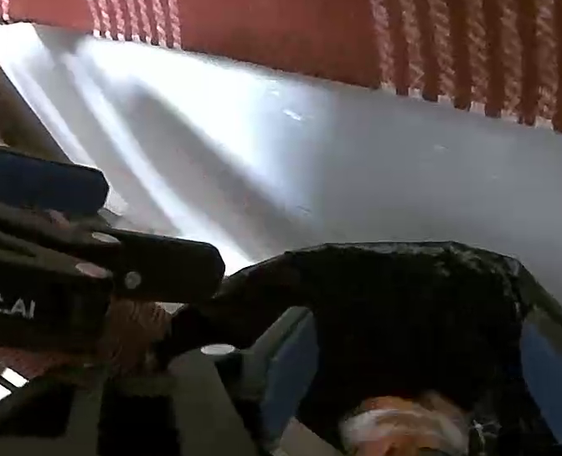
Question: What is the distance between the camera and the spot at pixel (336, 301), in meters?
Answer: Estimated at 0.361 m.

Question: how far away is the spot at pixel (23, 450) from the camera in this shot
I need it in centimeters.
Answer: The camera is 6.8 cm from the spot at pixel (23, 450).

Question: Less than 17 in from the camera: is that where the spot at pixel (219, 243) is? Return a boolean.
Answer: False

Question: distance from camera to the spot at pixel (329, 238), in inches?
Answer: Its depth is about 21.2 in.

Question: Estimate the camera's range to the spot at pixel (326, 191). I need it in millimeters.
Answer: 475 mm.

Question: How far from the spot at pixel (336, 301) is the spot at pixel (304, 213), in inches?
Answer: That's roughly 7.0 in.

